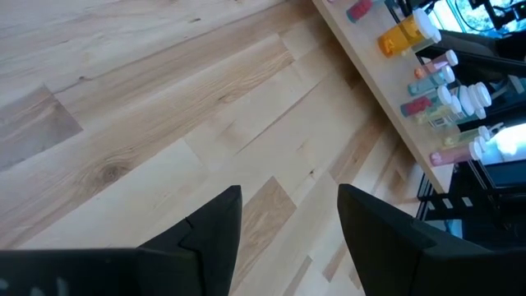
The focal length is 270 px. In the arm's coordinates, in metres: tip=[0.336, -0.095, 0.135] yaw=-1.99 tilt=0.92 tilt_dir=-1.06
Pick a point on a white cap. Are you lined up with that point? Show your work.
White cap: pixel (426, 27)
Where the gripper would land, going straight down: (172, 220)
Gap right in the image ≈ 0.296 m
Gap up in the image ≈ 0.281 m
Image right, in the arm's axes = (cos(yaw), sin(yaw)) = (cos(-1.99), sin(-1.99)) = (-0.407, -0.913)
Image up, in the arm's axes = (-sin(yaw), cos(yaw)) = (0.913, -0.407)
Move = gap right * image right + gap up * image up = 0.296 * (-0.407, -0.913) + 0.281 * (0.913, -0.407) = (0.136, -0.385) m
Goal = tip + move = (0.336, -0.095) + (0.136, -0.385) = (0.472, -0.480) m
Length of the move = sqrt(0.136^2 + (-0.385)^2) = 0.408 m
Lined up (within 0.02 m)? 0.408 >= 0.02, so no
